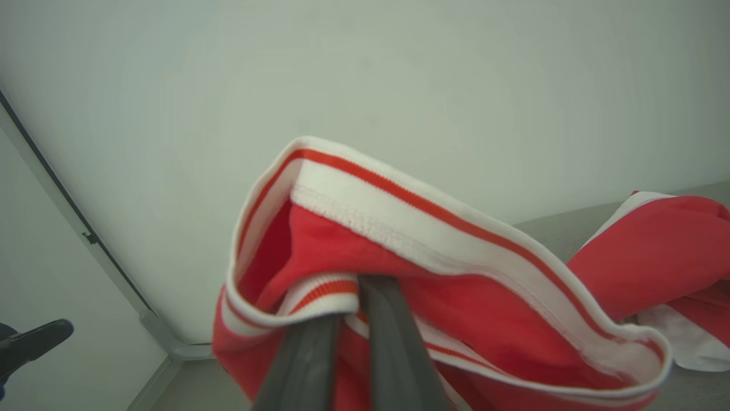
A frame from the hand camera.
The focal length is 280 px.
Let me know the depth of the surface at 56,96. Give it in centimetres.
55
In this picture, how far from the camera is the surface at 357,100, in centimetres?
46
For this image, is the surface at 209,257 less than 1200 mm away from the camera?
Yes.
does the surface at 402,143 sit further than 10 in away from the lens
Yes.
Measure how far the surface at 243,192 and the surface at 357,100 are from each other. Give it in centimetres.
31
